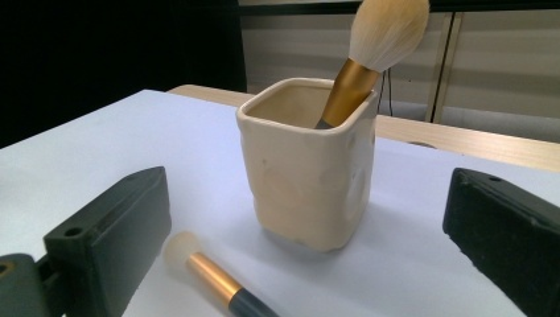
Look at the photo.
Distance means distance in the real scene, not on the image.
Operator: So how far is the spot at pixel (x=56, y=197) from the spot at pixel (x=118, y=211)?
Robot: 33 centimetres
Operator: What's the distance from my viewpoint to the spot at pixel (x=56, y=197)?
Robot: 32 centimetres
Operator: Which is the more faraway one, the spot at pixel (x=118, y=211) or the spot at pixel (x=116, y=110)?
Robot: the spot at pixel (x=116, y=110)
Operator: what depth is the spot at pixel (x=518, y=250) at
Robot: 6 centimetres
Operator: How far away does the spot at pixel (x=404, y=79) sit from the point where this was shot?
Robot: 136 centimetres
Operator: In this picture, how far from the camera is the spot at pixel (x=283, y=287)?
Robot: 20 centimetres
